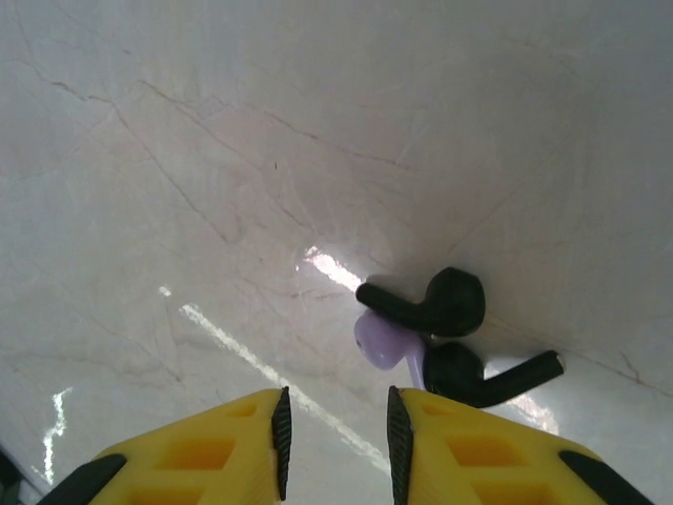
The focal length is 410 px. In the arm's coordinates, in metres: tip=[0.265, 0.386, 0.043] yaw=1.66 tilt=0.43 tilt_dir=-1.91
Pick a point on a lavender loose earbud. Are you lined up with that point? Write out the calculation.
Lavender loose earbud: at (384, 342)
Where the gripper would land: (369, 361)
Gap right in the picture ≈ 0.005 m
Gap up in the picture ≈ 0.007 m
Picture right, in the arm's axes = (cos(yaw), sin(yaw)) = (cos(1.66), sin(1.66)) = (-0.089, 0.996)
Picture up, in the arm's axes = (-sin(yaw), cos(yaw)) = (-0.996, -0.089)
Move = gap right × picture right + gap up × picture up = 0.005 × (-0.089, 0.996) + 0.007 × (-0.996, -0.089) = (-0.007, 0.004) m
Goal = tip + move = (0.265, 0.386) + (-0.007, 0.004) = (0.258, 0.390) m
Length of the move = √((-0.007)² + 0.004²) = 0.008 m
Lined up (within 0.02 m)? 0.008 < 0.02, so yes
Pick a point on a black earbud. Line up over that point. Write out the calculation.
Black earbud: at (442, 300)
Where the gripper would land: (369, 361)
Gap right in the picture ≈ 0.019 m
Gap up in the picture ≈ 0.021 m
Picture right, in the arm's axes = (cos(yaw), sin(yaw)) = (cos(1.66), sin(1.66)) = (-0.089, 0.996)
Picture up, in the arm's axes = (-sin(yaw), cos(yaw)) = (-0.996, -0.089)
Move = gap right × picture right + gap up × picture up = 0.019 × (-0.089, 0.996) + 0.021 × (-0.996, -0.089) = (-0.023, 0.017) m
Goal = tip + move = (0.265, 0.386) + (-0.023, 0.017) = (0.242, 0.403) m
Length of the move = √((-0.023)² + 0.017²) = 0.029 m
Lined up before moving (within 0.02 m)? 0.029 ≥ 0.02, so no
